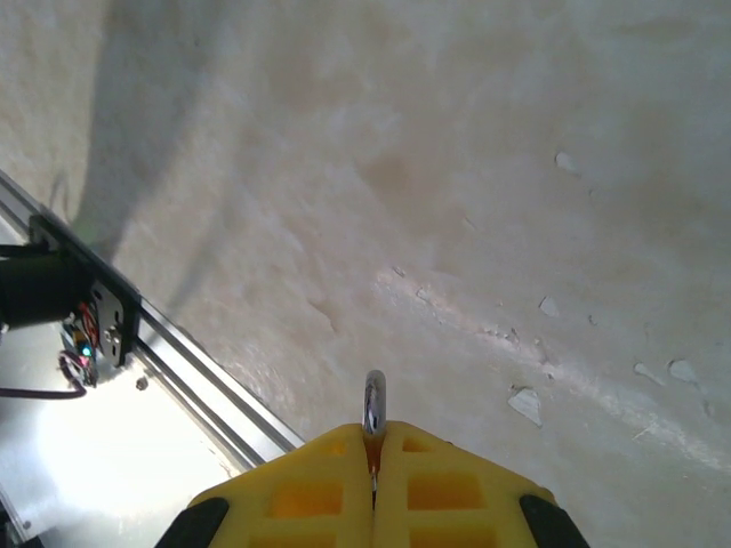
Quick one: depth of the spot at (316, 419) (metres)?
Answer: Roughly 0.261 m.
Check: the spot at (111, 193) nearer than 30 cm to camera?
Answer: No
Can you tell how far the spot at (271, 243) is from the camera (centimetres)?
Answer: Around 26.1 cm.
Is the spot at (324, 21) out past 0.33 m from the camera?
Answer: No
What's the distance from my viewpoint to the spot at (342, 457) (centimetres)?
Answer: 7.7 cm, roughly.
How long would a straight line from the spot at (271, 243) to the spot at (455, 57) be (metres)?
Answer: 0.140 m or so.
